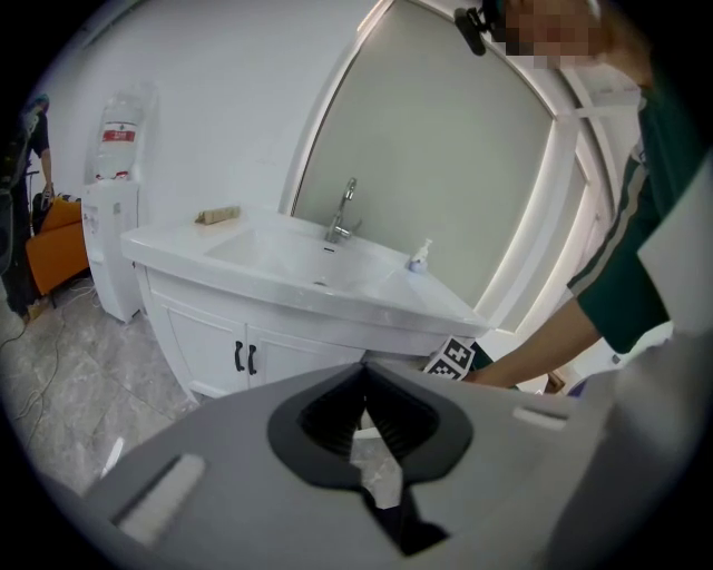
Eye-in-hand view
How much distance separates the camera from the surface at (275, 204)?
about 25.0 inches
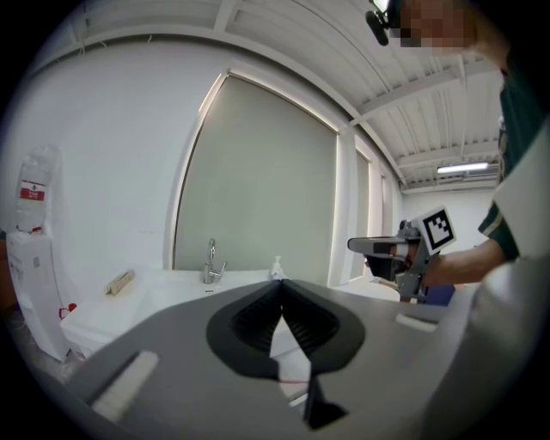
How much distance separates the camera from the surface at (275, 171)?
about 42.9 inches
